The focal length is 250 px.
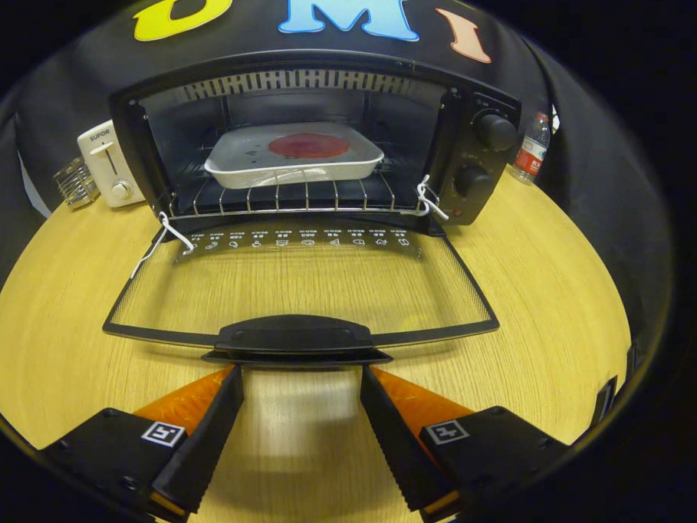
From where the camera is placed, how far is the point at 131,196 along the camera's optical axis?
0.776ft

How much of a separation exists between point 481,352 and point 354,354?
12.0 cm

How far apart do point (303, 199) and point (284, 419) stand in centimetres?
18.6

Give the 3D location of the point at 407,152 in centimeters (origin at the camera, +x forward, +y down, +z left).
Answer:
(23.5, -12.9, -6.6)

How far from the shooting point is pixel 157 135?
0.140 meters

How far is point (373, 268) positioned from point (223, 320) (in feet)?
0.439

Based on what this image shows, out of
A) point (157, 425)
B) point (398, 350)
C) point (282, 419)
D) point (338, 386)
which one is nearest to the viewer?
point (157, 425)

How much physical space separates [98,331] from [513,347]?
37.9 cm

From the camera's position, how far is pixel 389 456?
0.076 m

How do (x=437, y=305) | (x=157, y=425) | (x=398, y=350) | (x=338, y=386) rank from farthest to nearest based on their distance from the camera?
(x=437, y=305)
(x=398, y=350)
(x=338, y=386)
(x=157, y=425)

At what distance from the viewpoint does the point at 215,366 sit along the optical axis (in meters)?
0.142

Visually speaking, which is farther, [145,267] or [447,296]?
[447,296]

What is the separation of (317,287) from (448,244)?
4.56 inches

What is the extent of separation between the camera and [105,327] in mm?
101

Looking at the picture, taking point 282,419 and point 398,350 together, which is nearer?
point 282,419

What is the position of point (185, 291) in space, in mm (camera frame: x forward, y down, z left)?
(177, 27, 135)

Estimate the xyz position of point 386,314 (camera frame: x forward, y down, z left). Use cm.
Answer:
(19.0, 4.7, -3.1)

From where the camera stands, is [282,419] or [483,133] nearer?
[282,419]

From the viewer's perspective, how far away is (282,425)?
0.401 feet

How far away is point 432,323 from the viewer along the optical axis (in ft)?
0.620

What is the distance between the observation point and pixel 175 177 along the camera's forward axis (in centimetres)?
18.3

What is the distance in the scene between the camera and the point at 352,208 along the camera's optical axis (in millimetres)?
199

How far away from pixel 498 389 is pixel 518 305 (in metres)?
0.104
